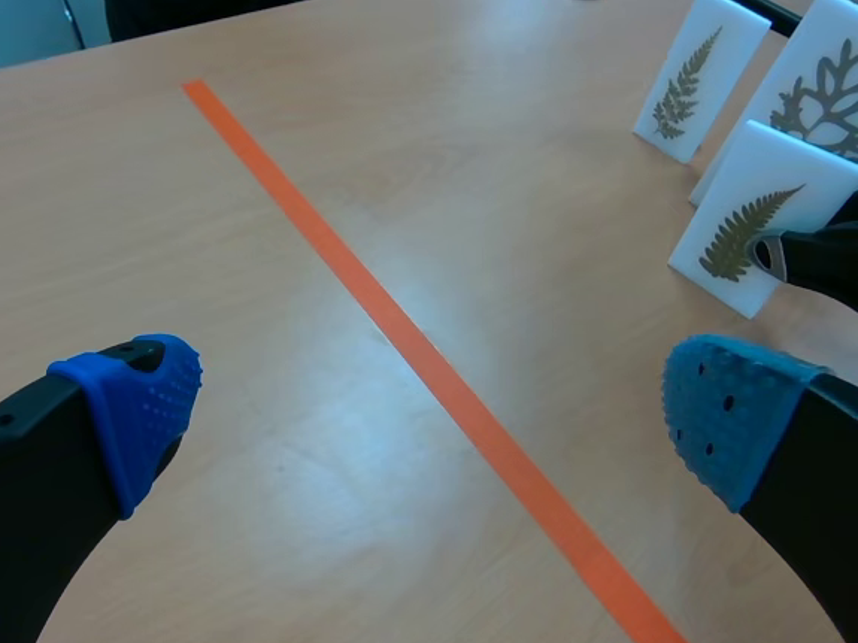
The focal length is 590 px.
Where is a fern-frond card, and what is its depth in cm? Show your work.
Location: (776, 181)
Opposite edges: (723, 300), (806, 143)
Size in pixels = √((806 − 723)² + (300 − 143)²) = 178 px
True size ≈ 10.3 cm
Distance from the camera = focal length × true size ÷ size in pixels = 590 × 10.3 ÷ 178 = 34.1 cm
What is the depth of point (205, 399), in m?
0.308
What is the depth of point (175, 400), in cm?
10.1
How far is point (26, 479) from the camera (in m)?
0.072
